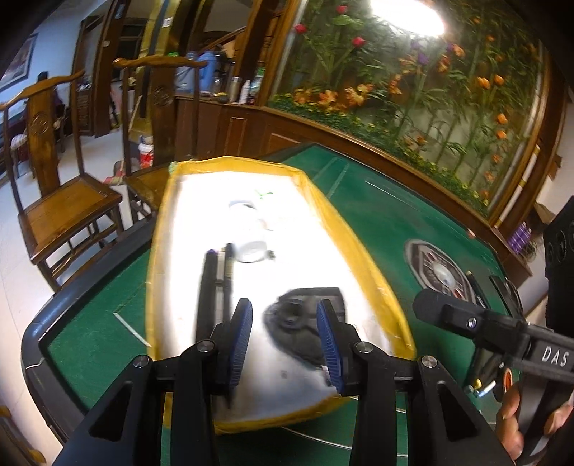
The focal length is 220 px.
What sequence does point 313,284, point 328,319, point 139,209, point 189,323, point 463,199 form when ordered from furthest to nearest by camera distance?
point 463,199 → point 139,209 → point 313,284 → point 189,323 → point 328,319

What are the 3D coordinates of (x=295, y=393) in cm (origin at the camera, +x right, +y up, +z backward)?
(0.9, -10.8, -13.7)

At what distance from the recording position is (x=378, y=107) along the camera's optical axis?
1048 mm

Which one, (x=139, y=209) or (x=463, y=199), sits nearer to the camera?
(x=139, y=209)

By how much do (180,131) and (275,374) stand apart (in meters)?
1.719

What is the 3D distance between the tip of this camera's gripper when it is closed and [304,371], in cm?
6.7

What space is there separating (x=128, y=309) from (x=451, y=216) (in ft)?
2.817

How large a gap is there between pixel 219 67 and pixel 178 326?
5.881ft

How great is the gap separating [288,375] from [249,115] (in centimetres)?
150.6

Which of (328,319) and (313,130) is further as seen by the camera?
(313,130)

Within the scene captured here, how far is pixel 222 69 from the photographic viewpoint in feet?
3.936

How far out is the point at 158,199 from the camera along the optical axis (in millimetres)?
670

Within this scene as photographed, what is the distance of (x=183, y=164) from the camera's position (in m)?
0.250

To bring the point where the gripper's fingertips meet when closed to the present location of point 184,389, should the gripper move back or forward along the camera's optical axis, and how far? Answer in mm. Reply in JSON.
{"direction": "back", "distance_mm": 80}

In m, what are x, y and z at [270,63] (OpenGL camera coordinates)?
(-0.083, 1.179, -1.047)

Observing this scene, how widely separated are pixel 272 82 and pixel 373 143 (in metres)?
0.769

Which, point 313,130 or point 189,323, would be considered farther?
point 313,130

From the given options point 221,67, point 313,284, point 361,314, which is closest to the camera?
point 361,314

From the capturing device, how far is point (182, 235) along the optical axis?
20.9 centimetres

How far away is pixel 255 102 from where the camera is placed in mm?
1236

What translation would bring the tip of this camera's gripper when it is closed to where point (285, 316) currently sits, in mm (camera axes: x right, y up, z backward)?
(2, -22, -46)

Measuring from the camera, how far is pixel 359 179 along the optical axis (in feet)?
1.761

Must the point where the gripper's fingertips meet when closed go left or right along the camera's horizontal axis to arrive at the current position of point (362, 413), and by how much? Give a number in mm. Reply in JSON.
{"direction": "right", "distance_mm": 23}

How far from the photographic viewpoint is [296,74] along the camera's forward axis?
1.112 m

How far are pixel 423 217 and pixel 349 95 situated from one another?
99.6 cm

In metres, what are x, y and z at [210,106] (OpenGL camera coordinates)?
(-0.483, 0.929, -1.173)

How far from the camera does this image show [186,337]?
0.142 metres
